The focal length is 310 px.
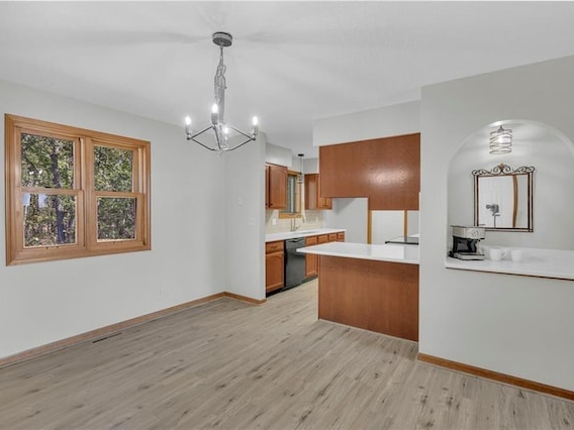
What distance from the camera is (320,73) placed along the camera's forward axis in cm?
266

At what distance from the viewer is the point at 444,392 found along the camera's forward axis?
2.44 meters

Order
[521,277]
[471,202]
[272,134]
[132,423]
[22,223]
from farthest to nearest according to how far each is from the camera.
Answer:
[272,134], [471,202], [22,223], [521,277], [132,423]

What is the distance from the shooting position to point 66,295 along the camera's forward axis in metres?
3.22

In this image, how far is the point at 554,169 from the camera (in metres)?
3.26

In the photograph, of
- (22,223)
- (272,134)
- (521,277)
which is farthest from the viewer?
(272,134)

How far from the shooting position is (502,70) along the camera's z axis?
256cm

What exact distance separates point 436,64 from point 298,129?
230 cm

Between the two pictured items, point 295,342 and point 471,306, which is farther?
point 295,342

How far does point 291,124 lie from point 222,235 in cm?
201

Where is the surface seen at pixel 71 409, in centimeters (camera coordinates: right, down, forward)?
(-153, 138, 223)

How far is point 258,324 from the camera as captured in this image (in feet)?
12.6

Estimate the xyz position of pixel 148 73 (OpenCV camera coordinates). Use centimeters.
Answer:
(-118, -121, 266)

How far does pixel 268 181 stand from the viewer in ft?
17.8

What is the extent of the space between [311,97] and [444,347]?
8.88 ft

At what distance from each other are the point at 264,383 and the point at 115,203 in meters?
2.70

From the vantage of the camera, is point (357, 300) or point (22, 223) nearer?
point (22, 223)

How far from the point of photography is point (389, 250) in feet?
12.3

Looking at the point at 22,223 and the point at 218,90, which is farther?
the point at 22,223

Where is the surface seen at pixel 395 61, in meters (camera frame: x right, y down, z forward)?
(0.85, -1.20, 2.45)

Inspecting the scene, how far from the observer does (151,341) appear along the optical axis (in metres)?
3.35

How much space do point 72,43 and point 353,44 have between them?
197cm

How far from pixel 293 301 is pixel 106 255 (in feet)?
8.60
